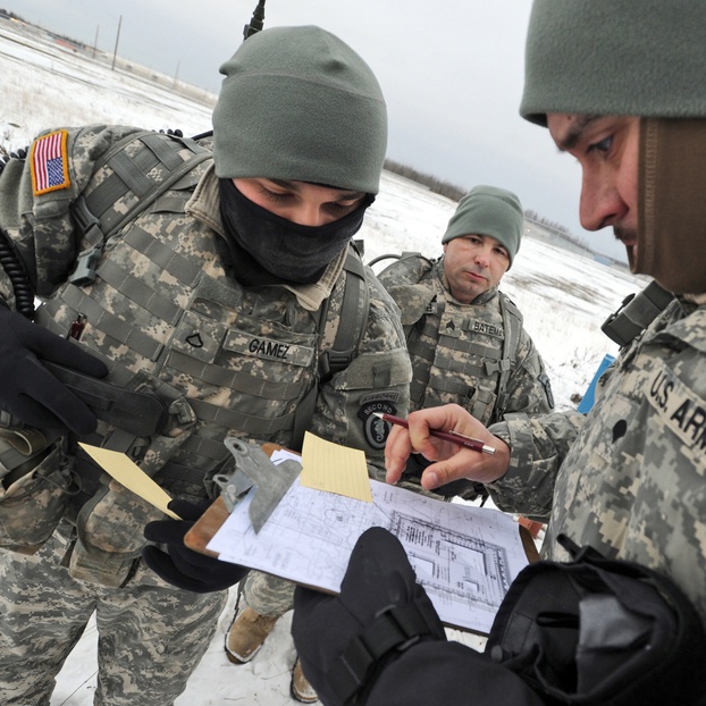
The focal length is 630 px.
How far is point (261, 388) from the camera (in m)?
0.76
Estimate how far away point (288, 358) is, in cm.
75.9
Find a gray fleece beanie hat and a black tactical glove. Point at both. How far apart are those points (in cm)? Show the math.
Gray fleece beanie hat: pixel (300, 112), depth: about 70.2 cm
Black tactical glove: pixel (361, 624), depth: about 44.8 cm
Offset in the image plane: about 48.0 cm
Depth offset = 70.2 - 44.8 = 25.4 cm
Distance = sqrt(offset in the image plane^2 + depth offset^2) = sqrt(48.0^2 + 25.4^2) = 54.3 cm
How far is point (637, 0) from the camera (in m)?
0.44
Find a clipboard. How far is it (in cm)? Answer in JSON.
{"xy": [220, 518], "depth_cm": 53.9}
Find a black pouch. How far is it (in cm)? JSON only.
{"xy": [602, 641], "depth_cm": 37.1}
